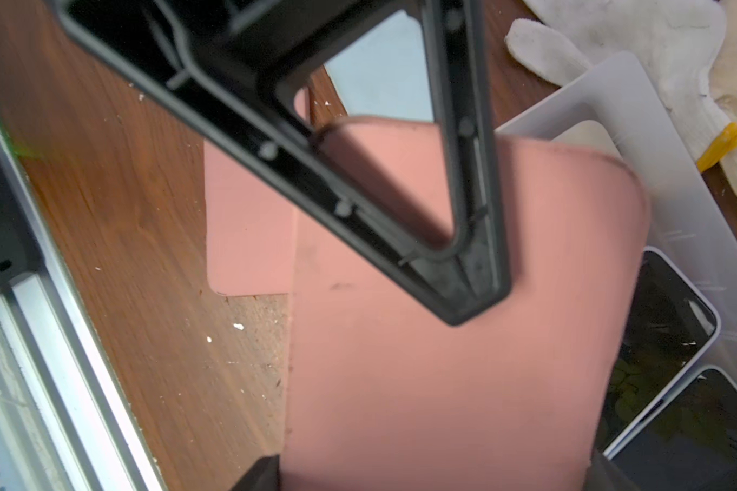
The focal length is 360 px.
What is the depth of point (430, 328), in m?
0.083
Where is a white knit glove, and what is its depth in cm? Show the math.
Location: (649, 11)
Edges: (511, 52), (718, 52)
Size in the image = 718 − 511 = 207 px
Real size ≈ 14.4 cm
Depth = focal length × real size / size in the image = 360 × 14.4 / 207 = 25.0 cm
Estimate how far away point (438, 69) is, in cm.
6.5
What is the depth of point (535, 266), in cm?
8.2
